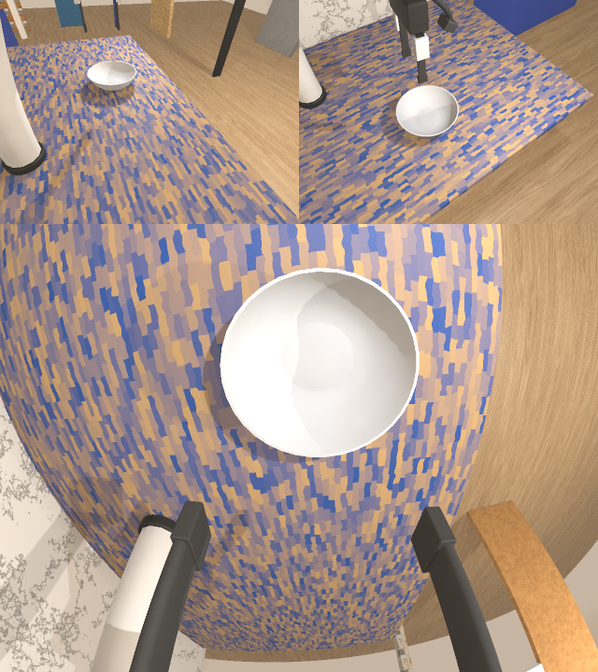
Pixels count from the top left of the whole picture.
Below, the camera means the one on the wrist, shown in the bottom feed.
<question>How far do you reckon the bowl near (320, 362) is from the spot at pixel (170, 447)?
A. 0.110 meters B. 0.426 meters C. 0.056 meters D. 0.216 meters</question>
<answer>D</answer>
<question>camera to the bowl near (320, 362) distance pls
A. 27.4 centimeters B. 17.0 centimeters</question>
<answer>A</answer>
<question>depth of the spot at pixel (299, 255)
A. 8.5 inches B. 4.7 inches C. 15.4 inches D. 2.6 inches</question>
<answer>A</answer>
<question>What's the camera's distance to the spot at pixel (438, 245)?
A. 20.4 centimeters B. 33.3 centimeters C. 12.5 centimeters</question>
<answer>A</answer>
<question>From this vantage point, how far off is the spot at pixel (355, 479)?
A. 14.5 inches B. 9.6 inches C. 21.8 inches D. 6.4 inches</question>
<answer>A</answer>
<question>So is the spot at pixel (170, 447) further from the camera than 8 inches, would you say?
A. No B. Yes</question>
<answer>B</answer>
